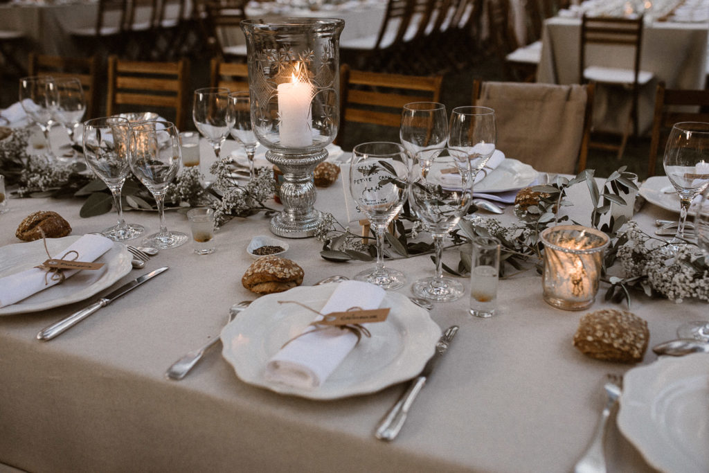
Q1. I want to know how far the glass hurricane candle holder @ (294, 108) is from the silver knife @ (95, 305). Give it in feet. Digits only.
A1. 1.5

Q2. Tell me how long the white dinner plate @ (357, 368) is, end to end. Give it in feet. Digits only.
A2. 0.9

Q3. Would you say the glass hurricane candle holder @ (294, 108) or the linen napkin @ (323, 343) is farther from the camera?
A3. glass hurricane candle holder

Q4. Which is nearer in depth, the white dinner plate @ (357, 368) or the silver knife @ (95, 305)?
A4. white dinner plate

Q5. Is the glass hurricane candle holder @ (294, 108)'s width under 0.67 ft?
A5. Yes.

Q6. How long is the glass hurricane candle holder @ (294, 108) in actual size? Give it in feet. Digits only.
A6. 1.2

